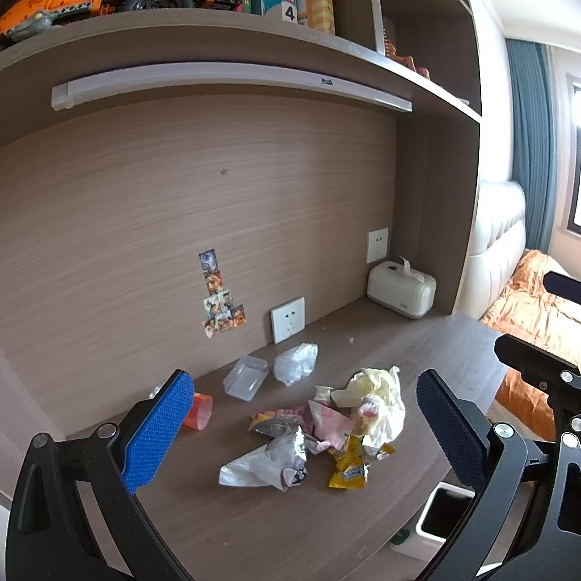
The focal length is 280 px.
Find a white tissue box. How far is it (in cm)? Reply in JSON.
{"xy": [400, 290], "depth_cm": 65.3}
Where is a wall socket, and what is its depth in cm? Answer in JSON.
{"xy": [376, 246], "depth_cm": 70.8}
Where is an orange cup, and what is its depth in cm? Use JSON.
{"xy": [199, 411], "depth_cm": 39.3}
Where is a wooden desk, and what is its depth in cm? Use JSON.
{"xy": [257, 527], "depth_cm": 26.5}
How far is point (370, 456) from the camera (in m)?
0.317
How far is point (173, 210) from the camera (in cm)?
36.5
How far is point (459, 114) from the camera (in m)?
0.384
